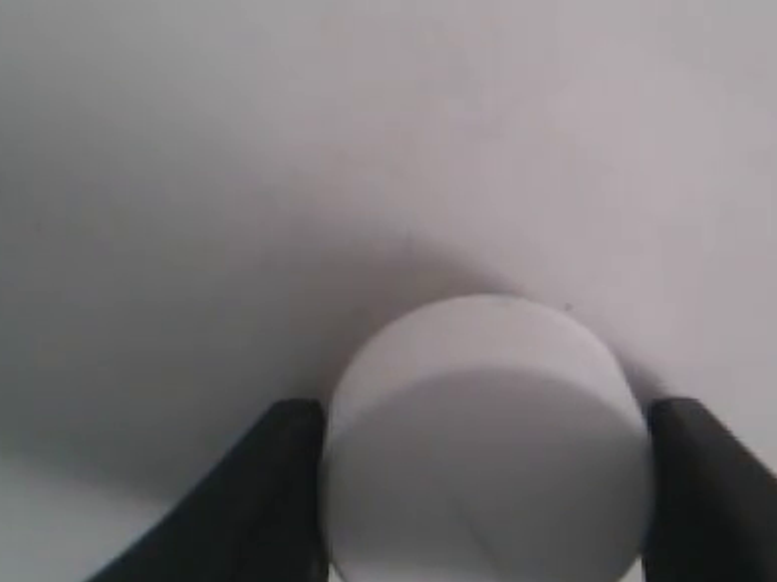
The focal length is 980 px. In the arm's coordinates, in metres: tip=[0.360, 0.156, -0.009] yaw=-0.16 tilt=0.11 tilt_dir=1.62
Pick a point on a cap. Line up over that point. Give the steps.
Cap: at (483, 469)
Going straight down, the gripper lands at: (489, 478)
Offset right in the picture ≈ -0.001 m
Offset up in the picture ≈ 0.012 m
Picture right, in the arm's axes = (cos(yaw), sin(yaw)) = (cos(-0.16), sin(-0.16)) = (0.987, -0.159)
Picture up, in the arm's axes = (-sin(yaw), cos(yaw)) = (0.159, 0.987)
Move = offset right × picture right + offset up × picture up = -0.001 × (0.987, -0.159) + 0.012 × (0.159, 0.987) = (0.001, 0.012) m
Goal = tip + move = (0.360, 0.156) + (0.001, 0.012) = (0.361, 0.168) m
Distance to move = √(0.001² + 0.012²) = 0.012 m
Lined up before moving (within 0.02 m)? 0.012 < 0.02, so yes
